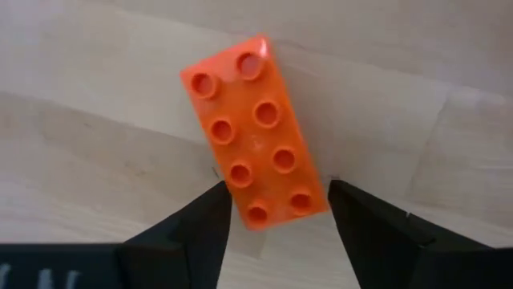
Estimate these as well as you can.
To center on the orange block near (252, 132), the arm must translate left.
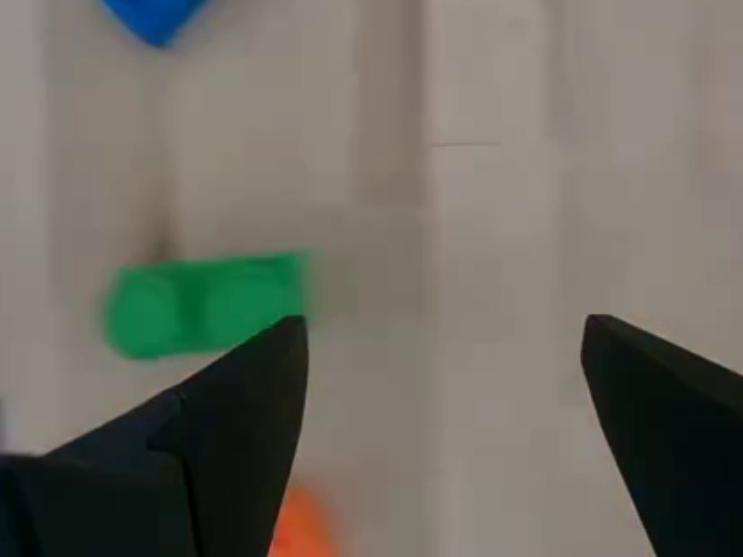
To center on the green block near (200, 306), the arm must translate left.
